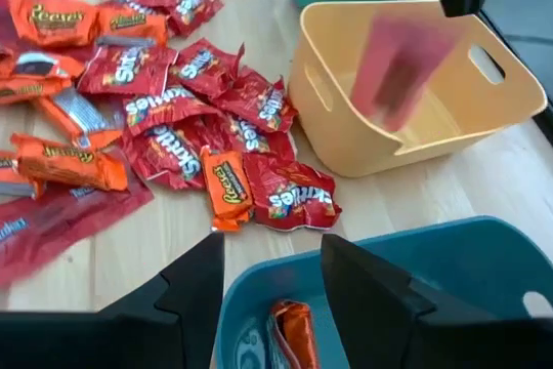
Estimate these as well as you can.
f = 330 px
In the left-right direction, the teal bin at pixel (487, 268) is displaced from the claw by 6.0 inches to the right.
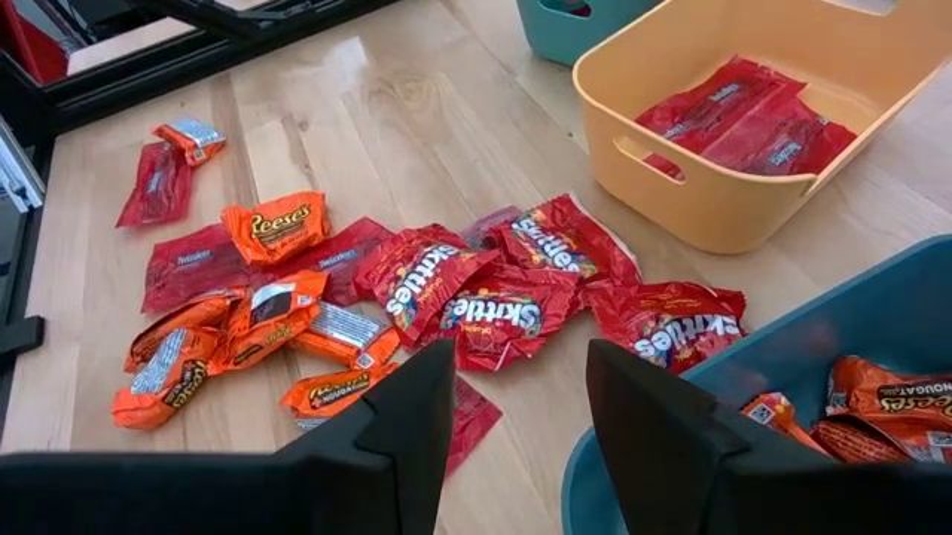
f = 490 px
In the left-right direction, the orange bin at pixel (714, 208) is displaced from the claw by 4.3 inches to the right.
